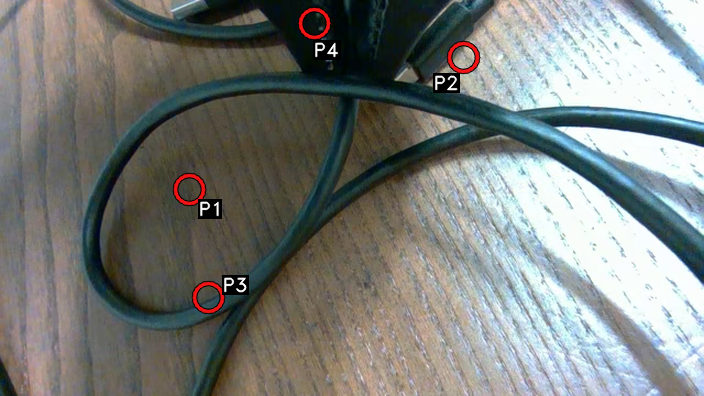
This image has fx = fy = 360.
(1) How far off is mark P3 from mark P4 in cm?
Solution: ~7.0 centimeters
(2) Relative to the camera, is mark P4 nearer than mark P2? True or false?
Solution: true
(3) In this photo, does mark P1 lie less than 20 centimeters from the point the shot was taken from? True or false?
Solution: true
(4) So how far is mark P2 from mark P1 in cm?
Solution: ~8.5 centimeters
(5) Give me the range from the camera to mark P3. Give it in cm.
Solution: ~9.2 centimeters
